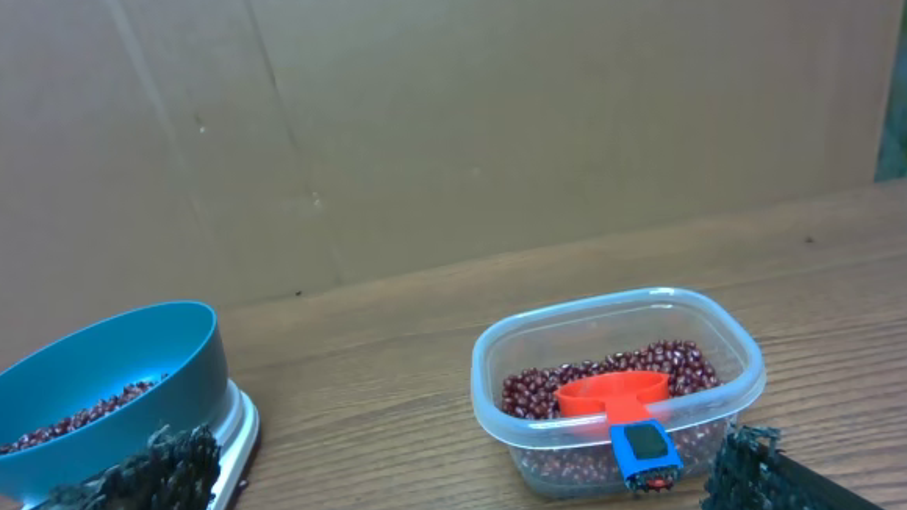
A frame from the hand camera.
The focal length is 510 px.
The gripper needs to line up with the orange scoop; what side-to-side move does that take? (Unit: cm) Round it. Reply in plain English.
The side offset from the fingertips to the orange scoop works out to 7 cm to the right.
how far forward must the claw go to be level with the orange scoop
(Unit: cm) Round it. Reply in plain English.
The fingertips would come level with the orange scoop after a forward move of 14 cm.
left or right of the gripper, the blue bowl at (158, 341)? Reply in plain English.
From the hand's current position, the blue bowl is to the left.
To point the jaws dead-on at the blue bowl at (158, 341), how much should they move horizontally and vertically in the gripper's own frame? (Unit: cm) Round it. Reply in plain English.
The in-plane displacement from the gripper axis to the blue bowl at (158, 341) amounts to 27 cm to the left and 16 cm down.
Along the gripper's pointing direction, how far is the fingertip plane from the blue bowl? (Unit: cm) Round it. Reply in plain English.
The forward distance from the fingertips along the gripper's pointing direction to the blue bowl is 29 cm.
